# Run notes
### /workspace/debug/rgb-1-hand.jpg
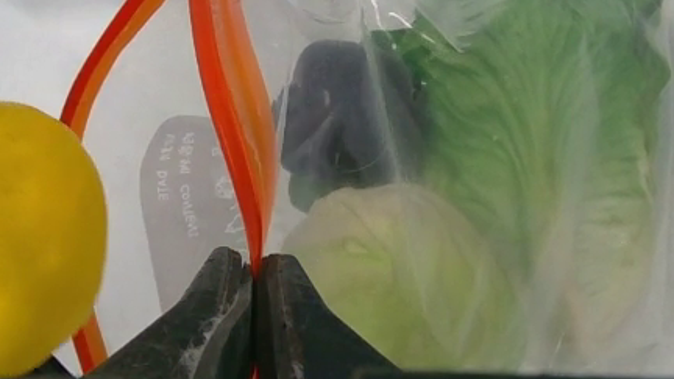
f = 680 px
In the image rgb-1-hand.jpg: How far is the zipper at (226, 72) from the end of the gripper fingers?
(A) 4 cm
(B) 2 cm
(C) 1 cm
A
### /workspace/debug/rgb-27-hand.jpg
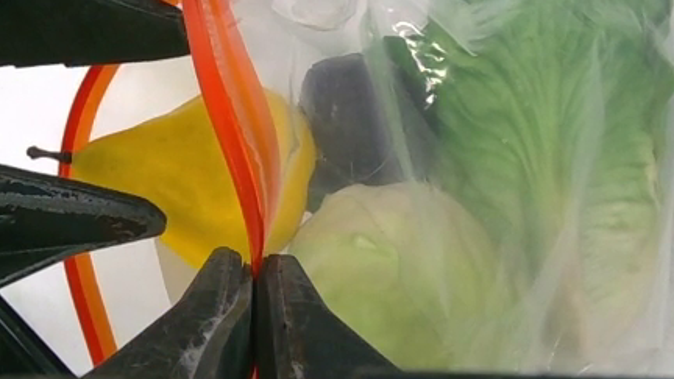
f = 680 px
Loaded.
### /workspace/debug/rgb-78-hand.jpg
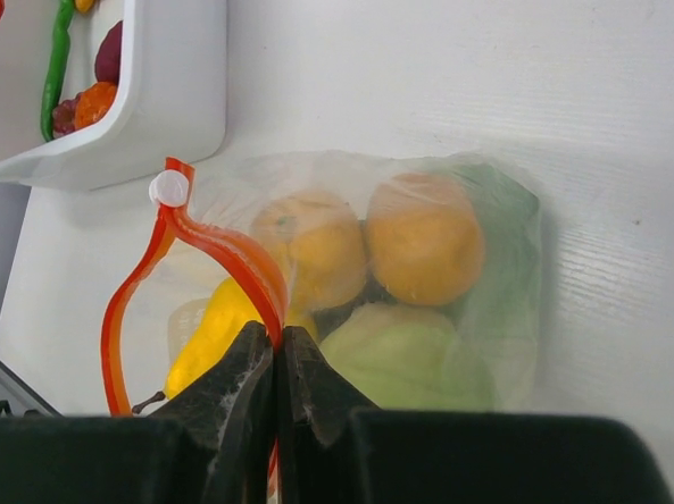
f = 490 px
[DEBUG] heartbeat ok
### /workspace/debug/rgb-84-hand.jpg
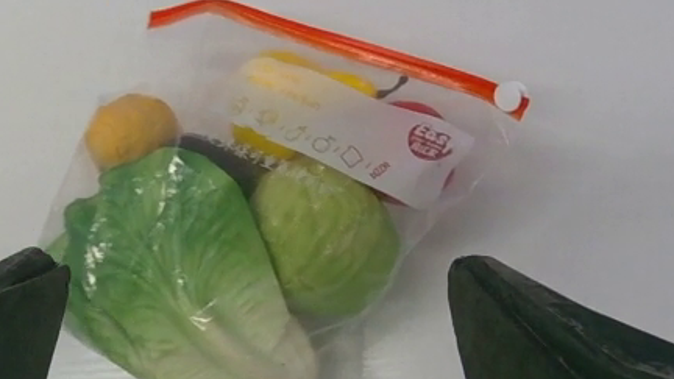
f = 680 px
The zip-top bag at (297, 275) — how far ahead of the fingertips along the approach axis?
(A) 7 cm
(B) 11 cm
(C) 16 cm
B
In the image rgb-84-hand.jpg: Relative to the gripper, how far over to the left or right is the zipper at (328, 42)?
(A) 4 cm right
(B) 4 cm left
A
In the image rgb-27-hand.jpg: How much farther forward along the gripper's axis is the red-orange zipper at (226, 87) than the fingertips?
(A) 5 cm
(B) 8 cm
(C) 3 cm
C
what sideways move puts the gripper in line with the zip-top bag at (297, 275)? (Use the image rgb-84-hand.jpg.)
2 cm right
